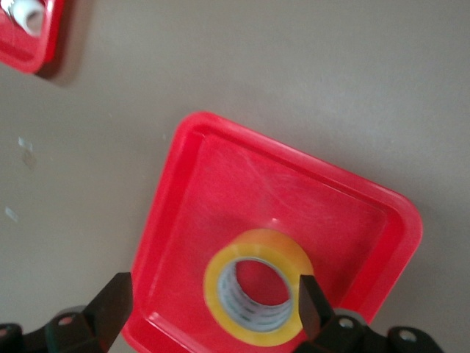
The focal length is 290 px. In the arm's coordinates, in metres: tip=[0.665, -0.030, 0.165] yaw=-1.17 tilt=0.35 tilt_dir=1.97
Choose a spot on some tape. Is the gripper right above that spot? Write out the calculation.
Tape: at (261, 325)
Spot straight below the gripper: (277, 214)
Offset right in the image ≈ -0.010 m
Offset up in the image ≈ -0.113 m
Image right, in the arm's axes = (cos(yaw), sin(yaw)) = (cos(-1.17), sin(-1.17)) = (0.390, -0.921)
Image up, in the arm's axes = (-sin(yaw), cos(yaw)) = (0.921, 0.390)
Move = offset right × image right + offset up × image up = -0.010 × (0.390, -0.921) + (-0.113) × (0.921, 0.390) = (-0.108, -0.035) m
Goal = tip + move = (0.665, -0.030) + (-0.108, -0.035) = (0.557, -0.065) m
Distance to move = √((-0.108)² + (-0.035)²) = 0.114 m
Lined up (within 0.02 m)? 0.114 ≥ 0.02, so no
